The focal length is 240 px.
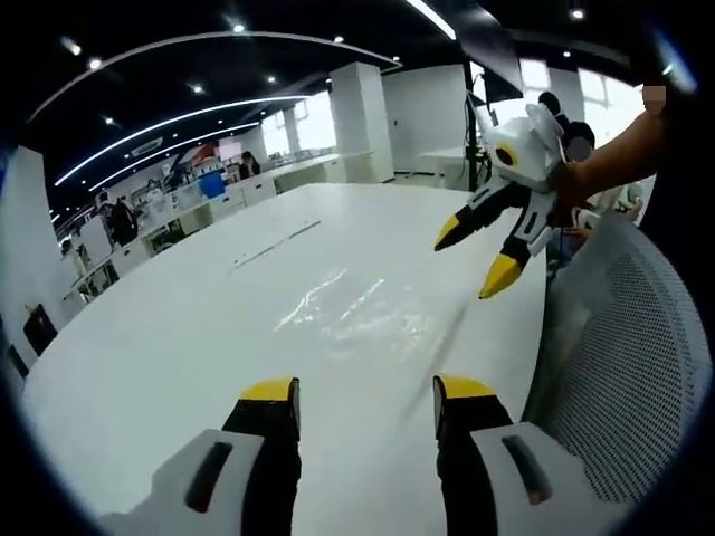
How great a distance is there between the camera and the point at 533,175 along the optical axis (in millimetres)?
168

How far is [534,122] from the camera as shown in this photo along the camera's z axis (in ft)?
0.462

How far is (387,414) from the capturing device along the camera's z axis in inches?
7.66

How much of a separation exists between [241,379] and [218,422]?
6.8 cm

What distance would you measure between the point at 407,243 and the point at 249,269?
0.349m

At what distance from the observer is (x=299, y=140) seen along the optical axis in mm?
4946

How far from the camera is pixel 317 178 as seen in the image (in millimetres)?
2881

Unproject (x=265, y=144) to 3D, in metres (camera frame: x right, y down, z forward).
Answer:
(-2.605, -3.310, 5.245)

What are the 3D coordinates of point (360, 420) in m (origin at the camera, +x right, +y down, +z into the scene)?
(-0.004, 0.143, 0.193)

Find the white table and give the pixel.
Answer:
(168, 357)

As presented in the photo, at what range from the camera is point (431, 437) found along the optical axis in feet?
0.547

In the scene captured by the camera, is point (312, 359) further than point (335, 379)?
Yes

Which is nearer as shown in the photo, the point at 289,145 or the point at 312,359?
the point at 312,359

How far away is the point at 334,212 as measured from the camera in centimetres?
74.2

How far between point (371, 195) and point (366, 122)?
3.299 metres

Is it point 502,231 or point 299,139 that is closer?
point 502,231

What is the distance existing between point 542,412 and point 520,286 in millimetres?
204

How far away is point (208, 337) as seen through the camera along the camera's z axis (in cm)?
30.9
